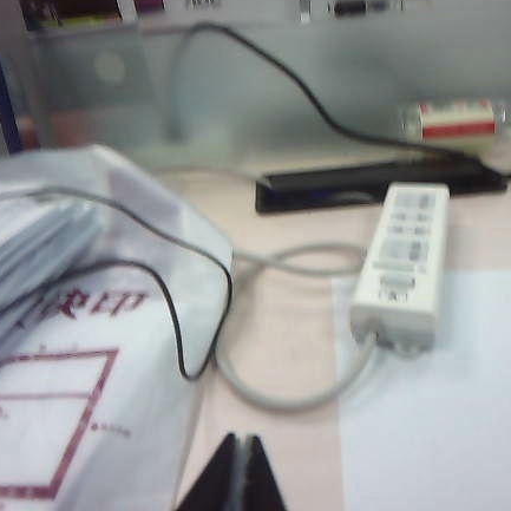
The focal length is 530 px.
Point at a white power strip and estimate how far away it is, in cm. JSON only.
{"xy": [395, 301], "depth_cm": 34.6}
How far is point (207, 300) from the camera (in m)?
0.374
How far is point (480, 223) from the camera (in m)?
0.500
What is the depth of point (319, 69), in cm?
63.5
